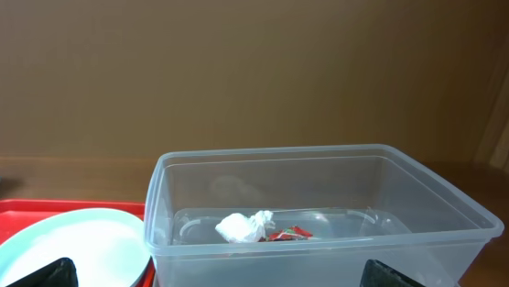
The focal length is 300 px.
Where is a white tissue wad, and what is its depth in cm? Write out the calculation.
Location: (241, 229)
Endpoints: (217, 230), (274, 224)
Span in the image = sqrt((274 - 217)^2 + (230 - 224)^2) = 57 px
Real span ≈ 7.3 cm
Distance = focal length * real span / span in the image = 300 * 7.3 / 57 = 38.4 cm
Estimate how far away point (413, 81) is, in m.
0.54
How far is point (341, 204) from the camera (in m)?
0.43
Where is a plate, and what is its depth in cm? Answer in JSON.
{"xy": [92, 235], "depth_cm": 39.0}
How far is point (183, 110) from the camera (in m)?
0.59
